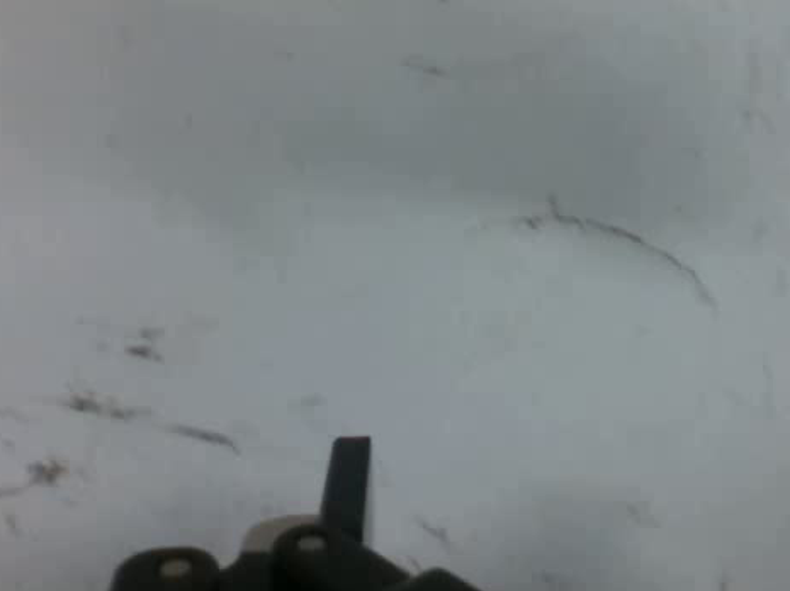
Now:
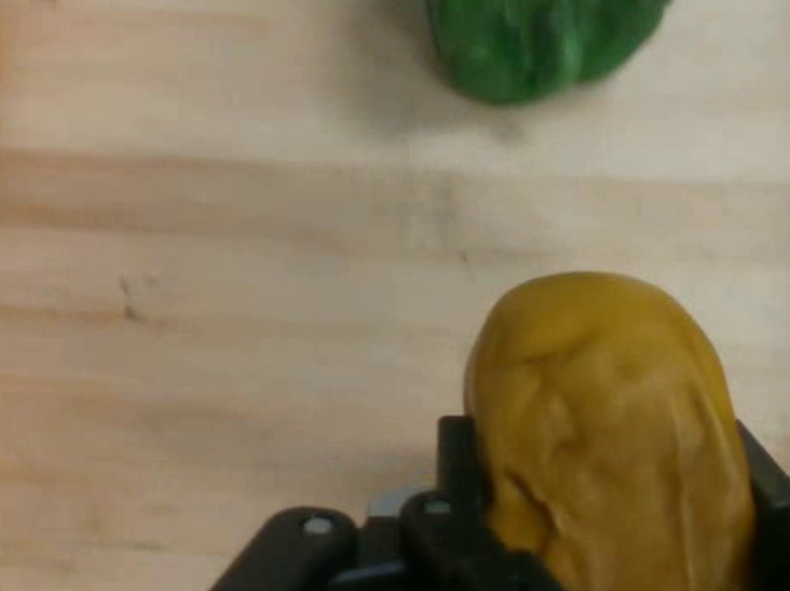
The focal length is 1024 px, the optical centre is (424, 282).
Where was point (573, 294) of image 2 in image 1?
out of view
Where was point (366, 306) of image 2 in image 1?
out of view
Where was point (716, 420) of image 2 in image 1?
out of view
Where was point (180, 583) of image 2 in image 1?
out of view
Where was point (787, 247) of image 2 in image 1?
out of view
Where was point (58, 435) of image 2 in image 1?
out of view
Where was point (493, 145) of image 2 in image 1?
out of view
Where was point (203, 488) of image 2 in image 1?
out of view
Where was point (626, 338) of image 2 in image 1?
out of view
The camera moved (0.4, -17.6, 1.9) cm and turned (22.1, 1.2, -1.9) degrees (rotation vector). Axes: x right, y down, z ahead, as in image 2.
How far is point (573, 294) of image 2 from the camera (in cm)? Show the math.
In image 1: out of view, so can't triangulate
Depth ≈ 16.8 cm
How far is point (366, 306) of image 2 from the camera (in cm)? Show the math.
In image 1: out of view, so can't triangulate
Depth ≈ 28.2 cm
